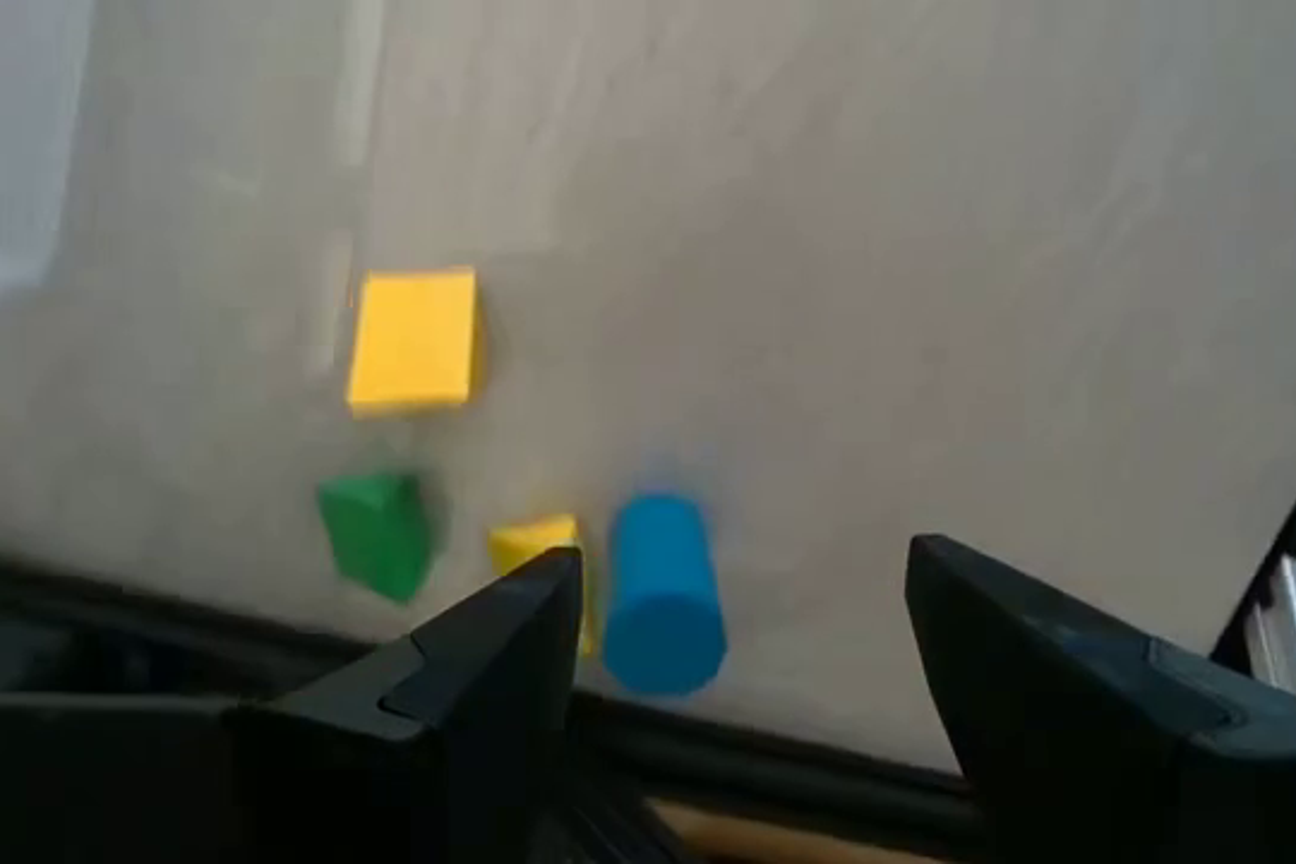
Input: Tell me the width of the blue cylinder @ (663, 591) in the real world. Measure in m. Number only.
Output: 0.026
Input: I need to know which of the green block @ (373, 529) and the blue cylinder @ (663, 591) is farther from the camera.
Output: green block
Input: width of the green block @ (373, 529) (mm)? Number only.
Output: 29
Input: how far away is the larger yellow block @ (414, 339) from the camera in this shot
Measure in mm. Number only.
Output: 199
